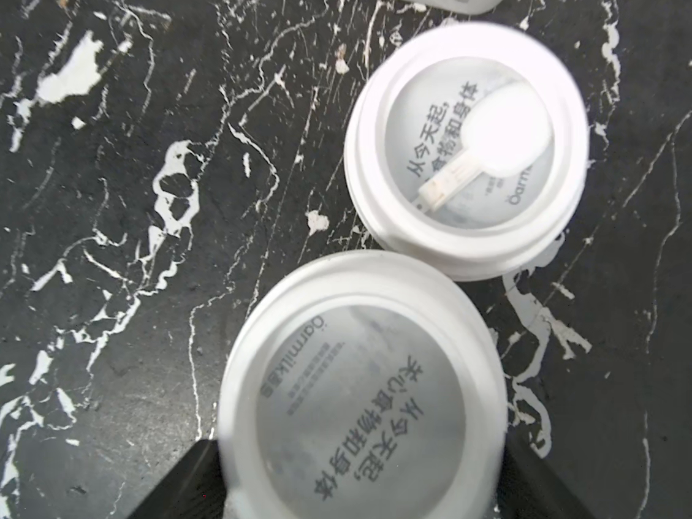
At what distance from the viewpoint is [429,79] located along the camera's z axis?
0.400 feet

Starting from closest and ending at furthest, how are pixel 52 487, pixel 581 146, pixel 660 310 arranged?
pixel 581 146 < pixel 660 310 < pixel 52 487

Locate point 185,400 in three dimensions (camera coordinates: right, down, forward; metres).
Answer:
(-0.072, 0.058, 0.193)

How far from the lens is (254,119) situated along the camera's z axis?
7.86 inches

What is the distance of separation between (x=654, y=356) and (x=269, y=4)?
0.236 meters

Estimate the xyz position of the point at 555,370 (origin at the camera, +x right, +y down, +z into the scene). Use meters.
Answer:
(0.090, 0.044, 0.178)

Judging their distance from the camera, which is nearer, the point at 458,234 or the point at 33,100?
the point at 458,234

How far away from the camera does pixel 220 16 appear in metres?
0.205

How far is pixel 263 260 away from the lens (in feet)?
0.637

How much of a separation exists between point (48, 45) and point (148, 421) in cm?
18.6

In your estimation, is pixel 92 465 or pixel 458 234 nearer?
pixel 458 234

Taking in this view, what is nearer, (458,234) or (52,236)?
(458,234)

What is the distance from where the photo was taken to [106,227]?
7.98 inches

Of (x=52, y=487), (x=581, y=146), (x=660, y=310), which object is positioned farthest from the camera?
(x=52, y=487)

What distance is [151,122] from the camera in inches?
8.05

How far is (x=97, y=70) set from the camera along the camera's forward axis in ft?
0.687

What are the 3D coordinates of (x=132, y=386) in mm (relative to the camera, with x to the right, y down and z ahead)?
(-96, 53, 196)

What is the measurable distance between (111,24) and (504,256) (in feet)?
0.734

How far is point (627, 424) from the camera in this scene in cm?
17.4

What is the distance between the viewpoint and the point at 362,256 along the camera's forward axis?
102 mm

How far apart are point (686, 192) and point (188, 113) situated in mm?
236

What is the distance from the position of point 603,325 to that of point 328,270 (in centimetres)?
14.1

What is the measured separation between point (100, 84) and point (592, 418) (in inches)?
10.78
